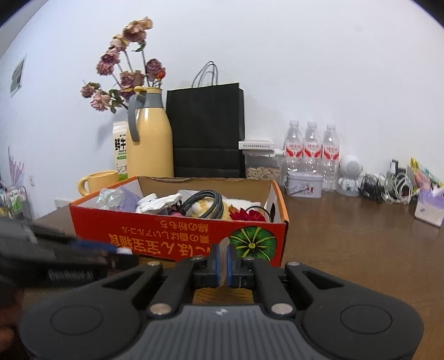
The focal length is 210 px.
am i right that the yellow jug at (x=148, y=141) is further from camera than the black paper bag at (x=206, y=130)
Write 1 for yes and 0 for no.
0
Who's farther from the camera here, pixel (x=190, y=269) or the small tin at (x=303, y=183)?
The small tin at (x=303, y=183).
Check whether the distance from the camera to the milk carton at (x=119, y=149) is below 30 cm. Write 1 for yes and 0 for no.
0
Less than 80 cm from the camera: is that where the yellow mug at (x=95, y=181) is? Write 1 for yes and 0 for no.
1
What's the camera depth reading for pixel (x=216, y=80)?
64.2 cm.
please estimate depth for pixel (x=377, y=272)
21.4 cm.
